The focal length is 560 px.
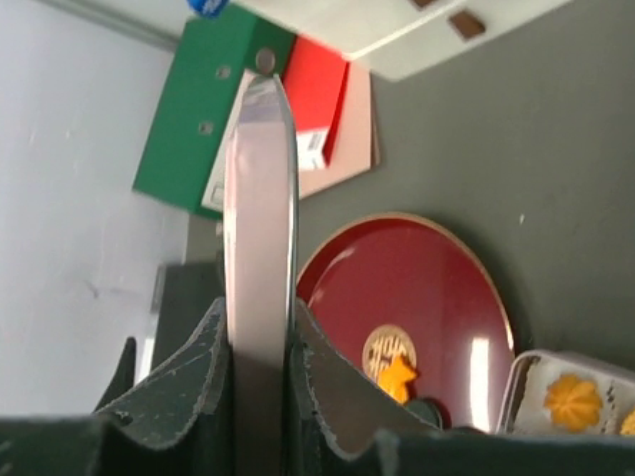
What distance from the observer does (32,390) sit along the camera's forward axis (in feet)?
2.736

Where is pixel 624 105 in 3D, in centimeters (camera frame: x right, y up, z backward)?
(24.7, 10.7, -46.5)

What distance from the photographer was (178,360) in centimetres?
9.7

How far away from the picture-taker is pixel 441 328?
553mm

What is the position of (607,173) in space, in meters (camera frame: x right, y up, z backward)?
(0.233, 0.052, -0.467)

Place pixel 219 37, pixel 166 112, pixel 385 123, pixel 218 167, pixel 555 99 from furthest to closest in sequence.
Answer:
1. pixel 166 112
2. pixel 219 37
3. pixel 218 167
4. pixel 385 123
5. pixel 555 99

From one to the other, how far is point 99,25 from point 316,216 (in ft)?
1.794

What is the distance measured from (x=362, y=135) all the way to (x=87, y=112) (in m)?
0.513

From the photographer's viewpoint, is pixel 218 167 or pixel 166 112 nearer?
pixel 218 167

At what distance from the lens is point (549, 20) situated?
0.523 m

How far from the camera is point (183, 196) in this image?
0.765 m

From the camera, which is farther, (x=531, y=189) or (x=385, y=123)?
(x=385, y=123)

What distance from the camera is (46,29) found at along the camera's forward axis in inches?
34.19

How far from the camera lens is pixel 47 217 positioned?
86.0 centimetres

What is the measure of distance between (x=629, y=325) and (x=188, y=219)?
0.768 m

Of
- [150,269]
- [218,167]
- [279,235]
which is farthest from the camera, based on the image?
[150,269]

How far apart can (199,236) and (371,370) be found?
0.414m

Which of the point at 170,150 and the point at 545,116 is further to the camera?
the point at 170,150

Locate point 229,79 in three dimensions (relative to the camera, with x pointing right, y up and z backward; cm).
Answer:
(-11.9, 21.3, -74.3)

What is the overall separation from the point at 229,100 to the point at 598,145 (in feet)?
1.476

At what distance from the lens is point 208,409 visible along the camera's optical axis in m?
0.078

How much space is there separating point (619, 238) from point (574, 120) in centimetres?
10.9

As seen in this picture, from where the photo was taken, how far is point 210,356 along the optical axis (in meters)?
0.100
